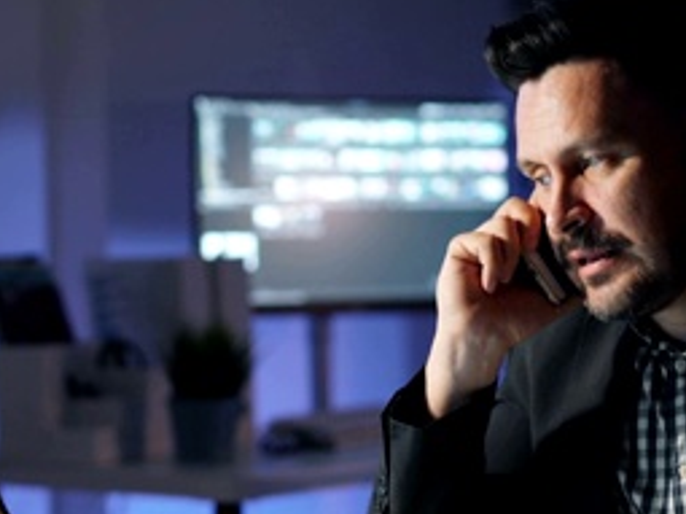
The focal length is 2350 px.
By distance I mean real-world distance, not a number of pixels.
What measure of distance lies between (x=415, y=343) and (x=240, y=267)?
1.23 meters

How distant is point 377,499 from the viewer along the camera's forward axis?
2.40 metres

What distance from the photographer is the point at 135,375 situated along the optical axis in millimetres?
4216

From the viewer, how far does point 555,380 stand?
7.90 feet

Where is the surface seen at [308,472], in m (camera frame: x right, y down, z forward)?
(-0.06, 0.36, 3.97)

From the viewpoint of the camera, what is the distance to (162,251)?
16.0ft

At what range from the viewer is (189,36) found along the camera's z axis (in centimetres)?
492

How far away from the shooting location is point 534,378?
2424mm

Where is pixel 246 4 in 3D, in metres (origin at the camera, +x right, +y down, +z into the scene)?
(-0.21, -0.54, 5.05)

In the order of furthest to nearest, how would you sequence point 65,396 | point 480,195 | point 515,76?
point 480,195 > point 65,396 > point 515,76

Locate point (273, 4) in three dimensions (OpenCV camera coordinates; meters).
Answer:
(-0.15, -0.55, 5.12)

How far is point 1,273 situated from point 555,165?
2.13 metres

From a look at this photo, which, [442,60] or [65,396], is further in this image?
[442,60]

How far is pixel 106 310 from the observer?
428 cm

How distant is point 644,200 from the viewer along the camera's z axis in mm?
2239

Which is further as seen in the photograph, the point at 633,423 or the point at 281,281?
the point at 281,281

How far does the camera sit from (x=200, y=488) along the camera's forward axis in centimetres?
391

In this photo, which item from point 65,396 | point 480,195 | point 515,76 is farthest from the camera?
point 480,195

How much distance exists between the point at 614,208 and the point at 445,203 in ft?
8.90

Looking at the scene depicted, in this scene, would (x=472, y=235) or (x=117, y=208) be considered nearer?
(x=472, y=235)

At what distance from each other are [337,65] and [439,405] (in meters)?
3.00

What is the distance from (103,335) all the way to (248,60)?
0.99 m

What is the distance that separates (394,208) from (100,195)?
614mm
